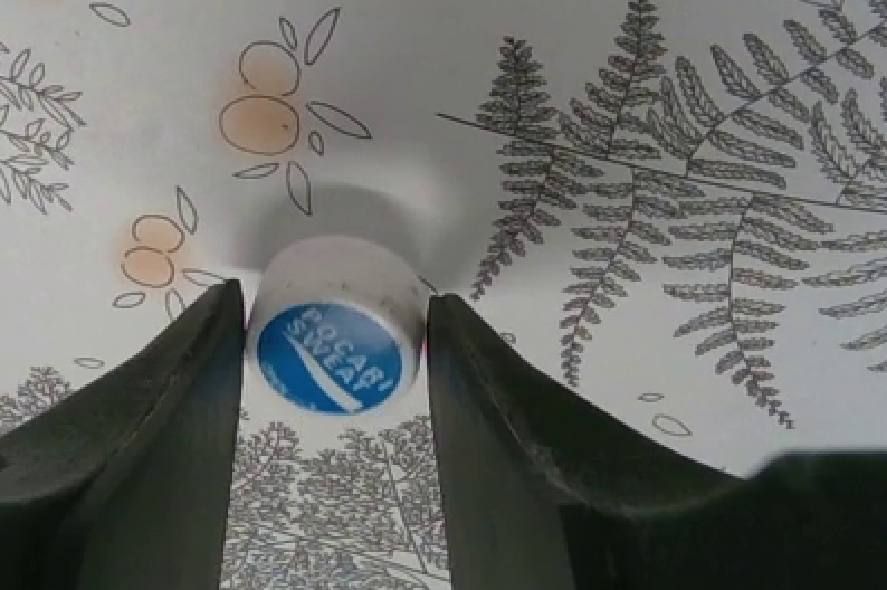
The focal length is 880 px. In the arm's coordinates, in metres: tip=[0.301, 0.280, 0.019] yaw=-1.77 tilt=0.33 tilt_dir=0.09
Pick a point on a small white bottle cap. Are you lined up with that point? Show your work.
Small white bottle cap: pixel (336, 318)
Spot straight below the gripper: (333, 306)
Gap right in the image ≈ 0.002 m
Gap up in the image ≈ 0.007 m
Image right, in the arm's axes = (cos(yaw), sin(yaw)) = (cos(-1.77), sin(-1.77)) = (-0.198, -0.980)
Image up, in the arm's axes = (-sin(yaw), cos(yaw)) = (0.980, -0.198)
Move = gap right × image right + gap up × image up = 0.002 × (-0.198, -0.980) + 0.007 × (0.980, -0.198) = (0.006, -0.003) m
New position = tip + move = (0.301, 0.280) + (0.006, -0.003) = (0.307, 0.277) m
Distance to move = √(0.006² + (-0.003)²) = 0.007 m
Lined up (within 0.02 m)? 0.007 < 0.02, so yes
